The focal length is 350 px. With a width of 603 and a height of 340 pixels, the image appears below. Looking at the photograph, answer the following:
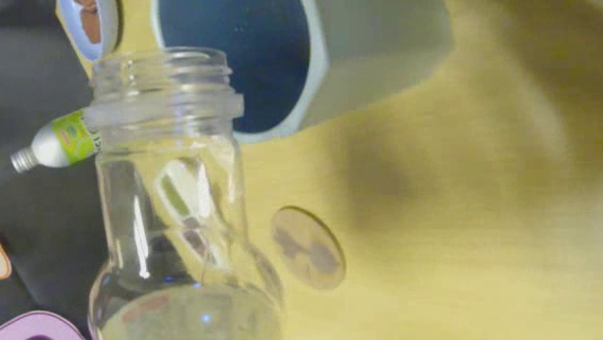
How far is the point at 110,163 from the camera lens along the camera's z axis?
0.254 feet

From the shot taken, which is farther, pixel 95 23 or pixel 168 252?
pixel 95 23

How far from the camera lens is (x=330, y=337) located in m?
0.363

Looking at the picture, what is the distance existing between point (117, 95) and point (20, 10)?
2.796 feet

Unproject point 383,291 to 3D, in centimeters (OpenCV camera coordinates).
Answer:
(7.8, 11.7, 28.5)

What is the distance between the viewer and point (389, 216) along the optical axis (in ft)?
0.837

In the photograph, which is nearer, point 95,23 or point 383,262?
point 383,262

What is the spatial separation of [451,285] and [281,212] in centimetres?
17.7

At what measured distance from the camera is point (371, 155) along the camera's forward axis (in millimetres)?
246

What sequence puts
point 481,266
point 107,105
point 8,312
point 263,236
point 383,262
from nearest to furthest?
point 107,105 < point 481,266 < point 383,262 < point 263,236 < point 8,312

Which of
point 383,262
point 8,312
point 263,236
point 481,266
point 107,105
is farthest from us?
point 8,312

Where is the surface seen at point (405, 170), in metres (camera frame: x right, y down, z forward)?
(0.072, -0.003, 0.231)

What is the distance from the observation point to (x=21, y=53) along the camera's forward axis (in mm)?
545

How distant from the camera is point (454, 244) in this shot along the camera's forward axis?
222 mm

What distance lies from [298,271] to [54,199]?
0.550 meters

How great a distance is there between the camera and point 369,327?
311 mm

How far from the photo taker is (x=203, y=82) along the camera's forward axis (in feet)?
0.277

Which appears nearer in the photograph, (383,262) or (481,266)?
(481,266)

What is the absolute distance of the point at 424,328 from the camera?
26.0cm

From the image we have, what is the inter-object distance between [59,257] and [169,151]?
702mm

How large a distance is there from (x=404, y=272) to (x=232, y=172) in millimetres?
219

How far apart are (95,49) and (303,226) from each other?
40.8 cm

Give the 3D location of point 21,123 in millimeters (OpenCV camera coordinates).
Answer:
(-558, -146, 546)
